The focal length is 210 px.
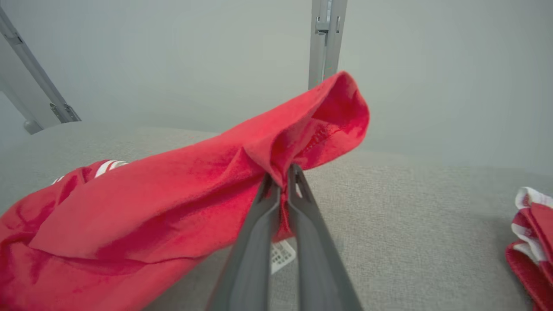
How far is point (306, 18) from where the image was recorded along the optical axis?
1.495 ft

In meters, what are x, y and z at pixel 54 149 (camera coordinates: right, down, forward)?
(-0.404, -0.010, 0.371)

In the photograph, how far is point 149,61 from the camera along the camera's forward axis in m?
0.595

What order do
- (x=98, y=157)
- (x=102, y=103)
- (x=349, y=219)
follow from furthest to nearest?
(x=102, y=103) > (x=98, y=157) > (x=349, y=219)

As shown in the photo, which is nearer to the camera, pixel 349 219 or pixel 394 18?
pixel 349 219

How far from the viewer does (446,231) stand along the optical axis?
22.6 centimetres

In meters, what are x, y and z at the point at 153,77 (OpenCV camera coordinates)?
(-0.367, -0.234, 0.630)

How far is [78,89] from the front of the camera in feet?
2.367

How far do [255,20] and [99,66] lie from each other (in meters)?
0.525

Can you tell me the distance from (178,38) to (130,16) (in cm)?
12.8

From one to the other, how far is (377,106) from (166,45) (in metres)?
0.571

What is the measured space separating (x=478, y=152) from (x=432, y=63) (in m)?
0.273

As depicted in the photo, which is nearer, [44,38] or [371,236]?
[371,236]

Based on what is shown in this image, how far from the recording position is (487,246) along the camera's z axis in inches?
8.32

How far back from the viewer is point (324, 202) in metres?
0.257

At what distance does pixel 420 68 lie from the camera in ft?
1.477

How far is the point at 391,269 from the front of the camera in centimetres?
19.7
